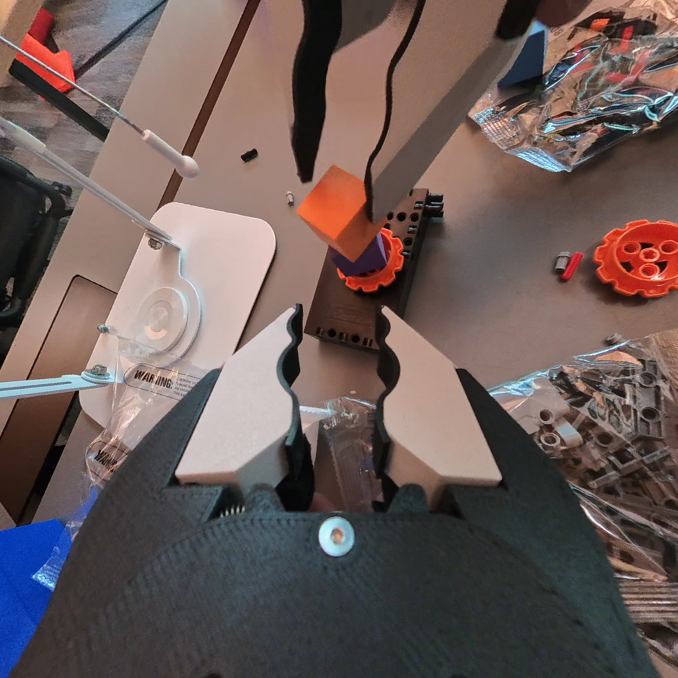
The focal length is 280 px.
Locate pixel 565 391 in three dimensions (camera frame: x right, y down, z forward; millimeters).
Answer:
(110, 26, 139)

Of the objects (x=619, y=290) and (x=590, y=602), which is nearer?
(x=590, y=602)

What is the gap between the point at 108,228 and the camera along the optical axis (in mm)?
330

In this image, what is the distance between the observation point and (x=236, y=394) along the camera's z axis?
0.08m

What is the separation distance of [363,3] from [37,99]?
3.76 metres

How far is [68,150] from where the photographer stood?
1.95 meters

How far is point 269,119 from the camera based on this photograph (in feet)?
0.88

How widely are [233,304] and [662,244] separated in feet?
0.87

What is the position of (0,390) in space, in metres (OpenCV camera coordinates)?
(-0.218, 0.033, 0.183)

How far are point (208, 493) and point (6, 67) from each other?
0.624ft

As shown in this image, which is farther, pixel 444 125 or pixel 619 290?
pixel 619 290

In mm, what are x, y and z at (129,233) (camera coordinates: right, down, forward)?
(-231, -116, 314)

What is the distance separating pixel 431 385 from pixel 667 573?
0.12 metres

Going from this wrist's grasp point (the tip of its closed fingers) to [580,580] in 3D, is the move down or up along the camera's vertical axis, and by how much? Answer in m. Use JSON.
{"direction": "down", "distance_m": 0.056}

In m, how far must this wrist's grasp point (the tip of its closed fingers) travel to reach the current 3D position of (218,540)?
0.12

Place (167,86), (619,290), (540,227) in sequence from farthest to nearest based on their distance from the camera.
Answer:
(167,86) → (540,227) → (619,290)

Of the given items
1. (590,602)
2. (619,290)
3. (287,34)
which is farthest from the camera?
(619,290)

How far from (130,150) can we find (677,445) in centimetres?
53.3

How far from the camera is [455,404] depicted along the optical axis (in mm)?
80

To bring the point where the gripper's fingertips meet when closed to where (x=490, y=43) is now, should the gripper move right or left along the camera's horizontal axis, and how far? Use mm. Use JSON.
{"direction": "right", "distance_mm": 33}

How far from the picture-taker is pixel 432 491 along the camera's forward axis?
0.207 feet

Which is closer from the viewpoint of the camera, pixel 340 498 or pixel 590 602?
pixel 590 602

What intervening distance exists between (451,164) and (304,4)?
14.9cm

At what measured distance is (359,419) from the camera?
0.531 ft

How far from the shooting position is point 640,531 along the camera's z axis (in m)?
0.12

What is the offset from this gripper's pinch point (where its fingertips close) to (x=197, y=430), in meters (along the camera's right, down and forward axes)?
(-0.036, 0.039, -0.079)

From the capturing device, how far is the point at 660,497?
12.0 centimetres
